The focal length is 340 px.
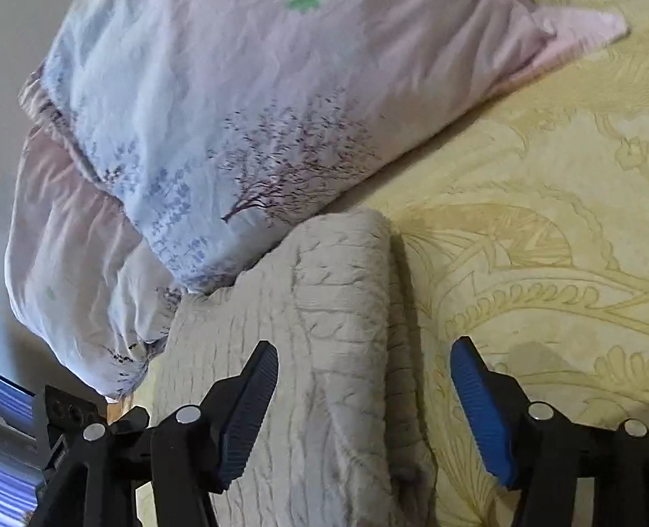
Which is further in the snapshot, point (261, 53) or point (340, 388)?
point (261, 53)

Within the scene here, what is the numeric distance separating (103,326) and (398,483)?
19.43 inches

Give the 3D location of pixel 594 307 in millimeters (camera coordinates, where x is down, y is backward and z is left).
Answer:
(18, -104, -105)

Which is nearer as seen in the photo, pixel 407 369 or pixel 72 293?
pixel 407 369

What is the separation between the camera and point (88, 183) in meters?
0.341

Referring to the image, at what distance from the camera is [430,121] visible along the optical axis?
7.82 inches

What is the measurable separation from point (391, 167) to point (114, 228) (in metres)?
0.337

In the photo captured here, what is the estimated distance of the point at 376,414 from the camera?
0.417 feet

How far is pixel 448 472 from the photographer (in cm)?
12.1

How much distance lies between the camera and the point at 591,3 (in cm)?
14.4

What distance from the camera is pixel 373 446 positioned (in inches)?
4.60

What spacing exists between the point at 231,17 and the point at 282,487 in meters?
0.256

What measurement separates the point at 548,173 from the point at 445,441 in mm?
139

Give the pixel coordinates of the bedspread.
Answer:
[616,285]

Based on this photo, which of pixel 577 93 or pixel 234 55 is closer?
pixel 577 93

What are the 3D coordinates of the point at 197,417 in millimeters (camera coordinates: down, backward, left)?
(38, -76, 33)

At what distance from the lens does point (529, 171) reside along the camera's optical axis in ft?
0.499

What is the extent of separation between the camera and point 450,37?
0.543 feet
